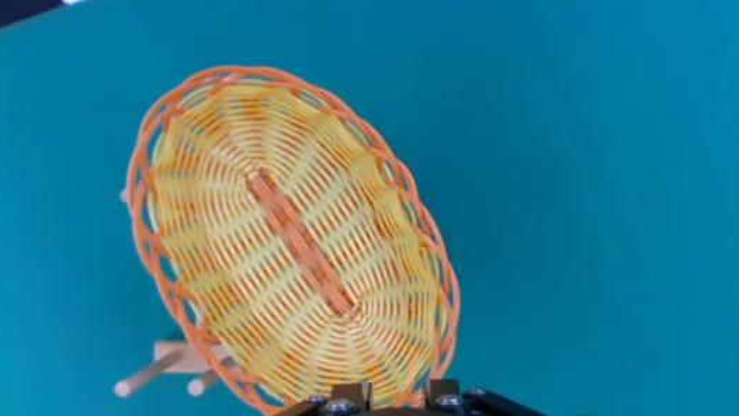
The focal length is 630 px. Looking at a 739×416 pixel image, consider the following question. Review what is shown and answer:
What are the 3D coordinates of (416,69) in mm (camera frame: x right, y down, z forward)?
(36, -106, 491)

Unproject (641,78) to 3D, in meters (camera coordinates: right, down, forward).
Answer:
(0.210, -0.100, 0.486)

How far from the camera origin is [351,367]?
0.37 metres

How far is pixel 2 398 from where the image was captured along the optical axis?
484 mm

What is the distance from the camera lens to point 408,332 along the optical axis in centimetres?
36.8

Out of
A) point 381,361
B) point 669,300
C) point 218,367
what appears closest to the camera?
point 218,367

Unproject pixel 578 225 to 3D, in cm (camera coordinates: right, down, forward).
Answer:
(16.0, 1.3, 48.0)

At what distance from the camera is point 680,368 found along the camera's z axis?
0.47 m

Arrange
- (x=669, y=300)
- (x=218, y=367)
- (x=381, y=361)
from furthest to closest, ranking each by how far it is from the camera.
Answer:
1. (x=669, y=300)
2. (x=381, y=361)
3. (x=218, y=367)

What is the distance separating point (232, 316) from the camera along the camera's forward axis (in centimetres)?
36.7

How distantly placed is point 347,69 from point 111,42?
179 mm

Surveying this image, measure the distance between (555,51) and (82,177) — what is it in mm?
373

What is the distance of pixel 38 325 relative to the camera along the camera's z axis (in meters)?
0.49

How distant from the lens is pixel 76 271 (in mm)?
487

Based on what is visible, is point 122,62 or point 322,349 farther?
point 122,62

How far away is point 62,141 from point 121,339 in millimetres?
155

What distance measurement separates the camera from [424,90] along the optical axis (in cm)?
48.9

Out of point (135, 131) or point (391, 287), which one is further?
point (135, 131)

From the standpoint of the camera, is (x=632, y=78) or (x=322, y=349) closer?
(x=322, y=349)

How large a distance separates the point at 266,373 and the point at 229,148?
0.426ft

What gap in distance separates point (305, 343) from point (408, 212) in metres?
0.10

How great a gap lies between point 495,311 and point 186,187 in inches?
9.69

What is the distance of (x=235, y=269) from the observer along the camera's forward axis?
371 millimetres
